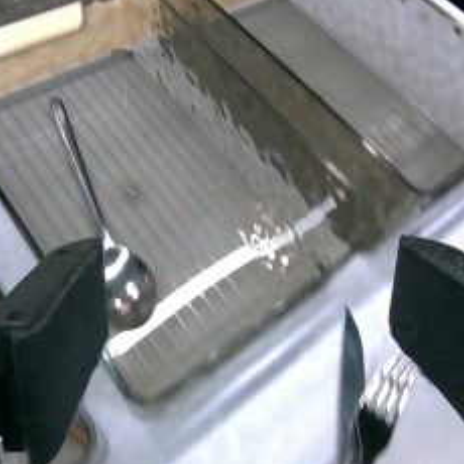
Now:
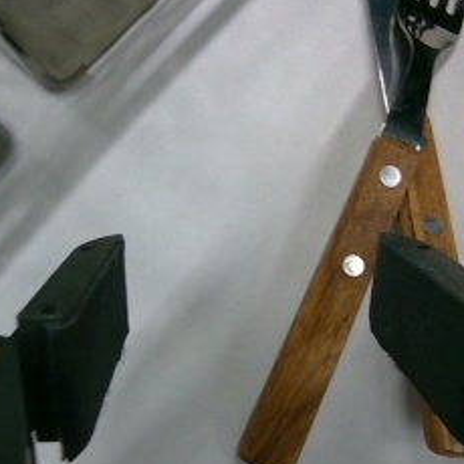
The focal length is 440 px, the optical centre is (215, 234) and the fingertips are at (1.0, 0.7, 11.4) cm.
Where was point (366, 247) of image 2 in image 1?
out of view
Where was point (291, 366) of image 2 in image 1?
out of view
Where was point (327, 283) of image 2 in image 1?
out of view
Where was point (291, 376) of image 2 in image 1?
out of view
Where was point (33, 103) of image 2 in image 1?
[124, 420]
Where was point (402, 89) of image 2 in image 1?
out of view
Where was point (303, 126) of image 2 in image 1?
out of view
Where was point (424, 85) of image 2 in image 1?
out of view
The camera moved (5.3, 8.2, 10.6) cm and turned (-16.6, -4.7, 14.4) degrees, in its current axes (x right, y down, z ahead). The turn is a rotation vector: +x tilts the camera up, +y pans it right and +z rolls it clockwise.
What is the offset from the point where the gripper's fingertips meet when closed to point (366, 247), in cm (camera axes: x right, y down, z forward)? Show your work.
In image 1: out of view, so can't triangulate
Depth ≈ 12.1 cm
Right of the camera = (x − centre x) × depth / focal length = (366 − 215) × 12.1 / 440 = 4.2 cm
Down from the camera = (y − centre y) × depth / focal length = (247 − 234) × 12.1 / 440 = 0.4 cm
Offset = (right, down, depth) − fingertips = (4.2, 0.4, 12.1) − (1.0, 0.7, 11.4) = (3.2, -0.3, 0.7) cm
Between the fingers? maybe
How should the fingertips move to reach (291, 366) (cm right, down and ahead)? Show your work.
In image 1: out of view, so can't triangulate
Depth ≈ 11.9 cm
Right of the camera = (x − centre x) × depth / focal length = (291 − 215) × 11.9 / 440 = 2.1 cm
Down from the camera = (y − centre y) × depth / focal length = (366 − 234) × 11.9 / 440 = 3.6 cm
Offset = (right, down, depth) − fingertips = (2.1, 3.6, 11.9) − (1.0, 0.7, 11.4) = (1.1, 2.9, 0.5) cm
Between the fingers? no
